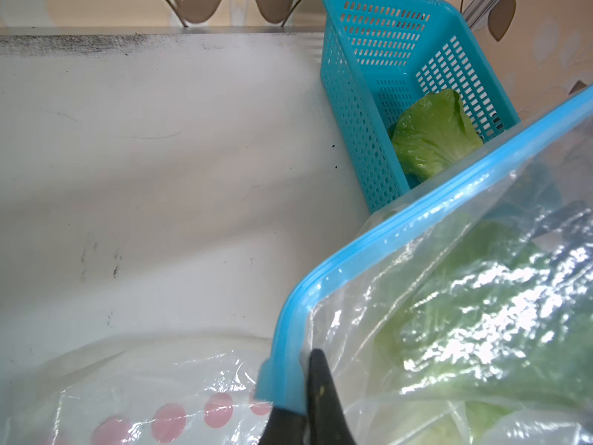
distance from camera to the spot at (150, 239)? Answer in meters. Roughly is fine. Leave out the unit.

0.26

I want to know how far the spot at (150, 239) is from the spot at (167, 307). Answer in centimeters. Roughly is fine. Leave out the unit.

7

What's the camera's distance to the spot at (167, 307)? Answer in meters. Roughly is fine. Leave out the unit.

0.25

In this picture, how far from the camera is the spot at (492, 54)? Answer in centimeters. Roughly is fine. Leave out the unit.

61

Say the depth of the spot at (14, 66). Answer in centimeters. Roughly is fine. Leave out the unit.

28

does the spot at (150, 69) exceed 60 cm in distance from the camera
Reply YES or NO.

NO

